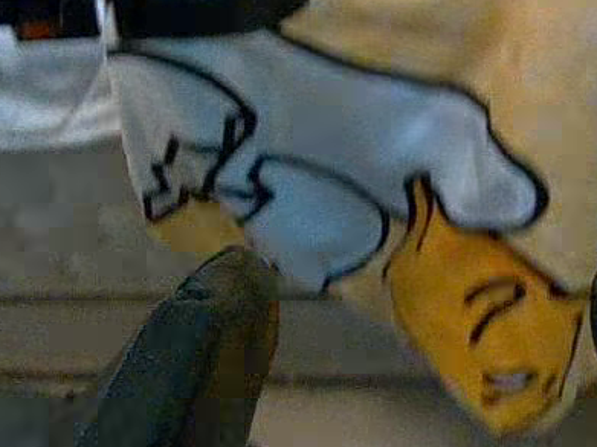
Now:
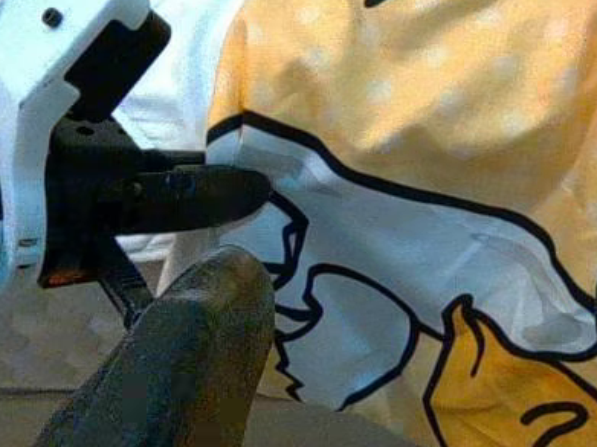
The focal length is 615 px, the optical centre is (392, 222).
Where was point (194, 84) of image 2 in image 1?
out of view
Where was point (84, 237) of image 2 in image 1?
moved
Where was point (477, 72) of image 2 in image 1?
out of view
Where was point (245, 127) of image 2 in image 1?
out of view
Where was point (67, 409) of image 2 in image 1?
on the gripper
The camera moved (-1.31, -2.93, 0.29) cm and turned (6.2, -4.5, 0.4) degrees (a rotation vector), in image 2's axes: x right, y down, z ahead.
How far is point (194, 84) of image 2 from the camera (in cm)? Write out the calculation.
In image 1: out of view, so can't triangulate
Estimated depth ~ 29.4 cm
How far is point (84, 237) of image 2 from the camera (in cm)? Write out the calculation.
In image 1: it moved, so can't triangulate
Estimated depth ~ 20.6 cm
